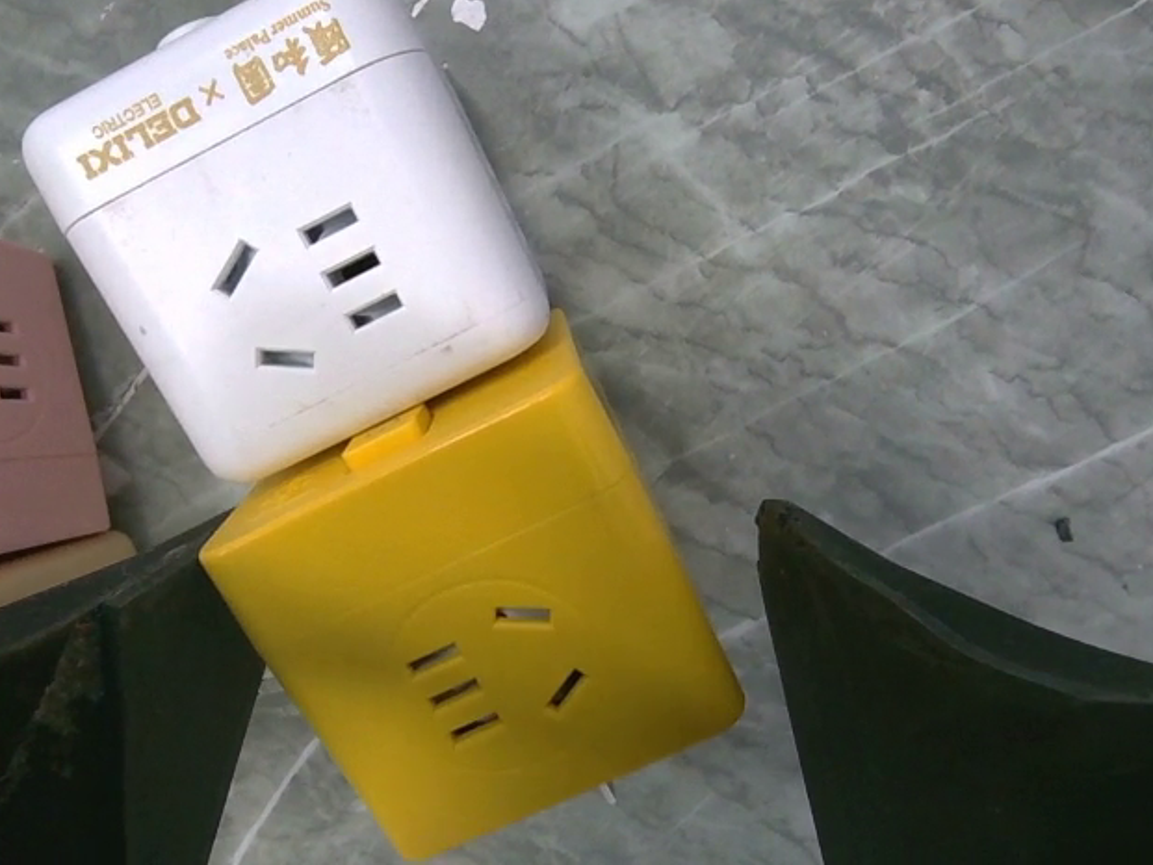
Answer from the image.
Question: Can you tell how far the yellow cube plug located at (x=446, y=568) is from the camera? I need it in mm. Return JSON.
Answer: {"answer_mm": 110}

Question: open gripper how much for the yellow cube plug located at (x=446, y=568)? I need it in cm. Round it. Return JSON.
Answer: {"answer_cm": 6}

